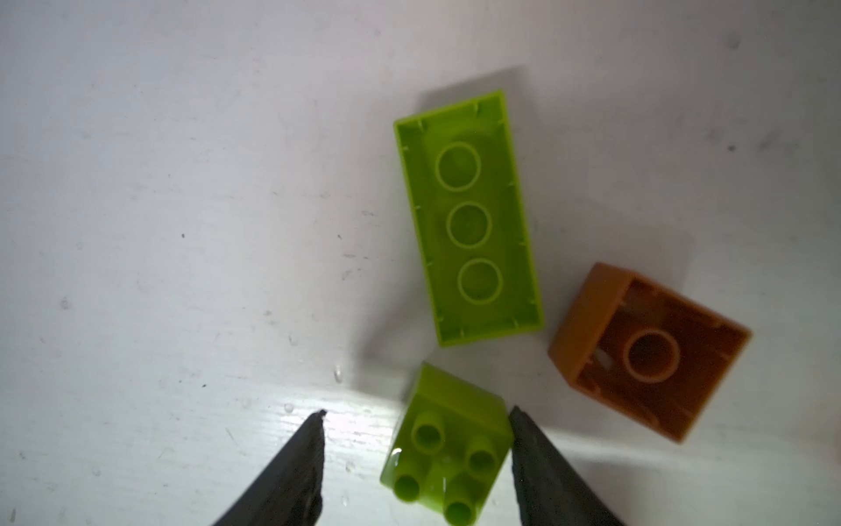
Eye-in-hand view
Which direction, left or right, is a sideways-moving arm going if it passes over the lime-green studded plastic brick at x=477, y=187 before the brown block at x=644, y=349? right
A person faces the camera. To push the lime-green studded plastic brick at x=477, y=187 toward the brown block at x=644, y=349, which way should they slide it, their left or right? left
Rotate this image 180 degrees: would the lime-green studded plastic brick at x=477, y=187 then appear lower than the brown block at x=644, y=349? yes
